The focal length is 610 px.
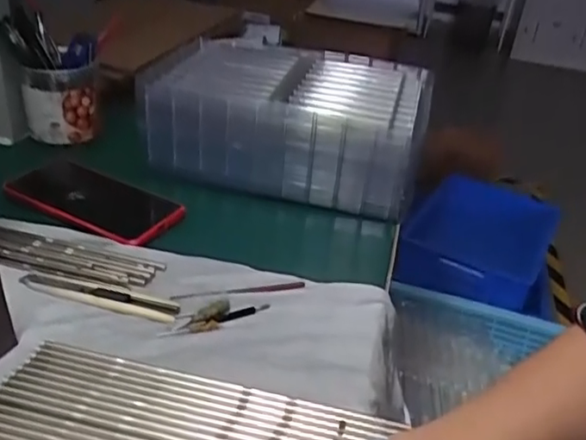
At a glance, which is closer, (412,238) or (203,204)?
(203,204)

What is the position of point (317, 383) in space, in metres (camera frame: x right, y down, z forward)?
(0.017, 0.111, 0.412)

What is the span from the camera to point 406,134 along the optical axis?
1.840ft

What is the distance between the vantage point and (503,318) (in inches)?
35.04

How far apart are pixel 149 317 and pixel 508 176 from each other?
6.457 ft

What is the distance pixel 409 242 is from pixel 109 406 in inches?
40.27

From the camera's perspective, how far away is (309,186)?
0.586m

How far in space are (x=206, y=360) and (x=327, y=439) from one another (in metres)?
0.099

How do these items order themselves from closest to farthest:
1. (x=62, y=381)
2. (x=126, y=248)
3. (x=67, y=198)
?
(x=62, y=381) → (x=126, y=248) → (x=67, y=198)

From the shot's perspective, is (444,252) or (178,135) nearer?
(178,135)

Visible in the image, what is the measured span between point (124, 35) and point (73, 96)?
1.333ft

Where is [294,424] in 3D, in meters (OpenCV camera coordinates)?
(0.001, 0.127, 0.376)

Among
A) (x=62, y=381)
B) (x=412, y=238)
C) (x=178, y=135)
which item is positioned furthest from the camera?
(x=412, y=238)

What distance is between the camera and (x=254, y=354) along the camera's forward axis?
42.6 cm

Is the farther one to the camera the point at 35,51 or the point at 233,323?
the point at 35,51

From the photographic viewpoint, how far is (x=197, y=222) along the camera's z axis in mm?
605

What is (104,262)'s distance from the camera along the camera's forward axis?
48.1 cm

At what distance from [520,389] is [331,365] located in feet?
0.419

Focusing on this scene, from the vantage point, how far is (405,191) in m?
0.584

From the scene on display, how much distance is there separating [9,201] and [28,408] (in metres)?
0.235

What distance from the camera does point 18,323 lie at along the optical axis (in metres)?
0.432

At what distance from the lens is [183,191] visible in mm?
603

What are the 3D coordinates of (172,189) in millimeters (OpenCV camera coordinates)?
(-121, -31, 609)
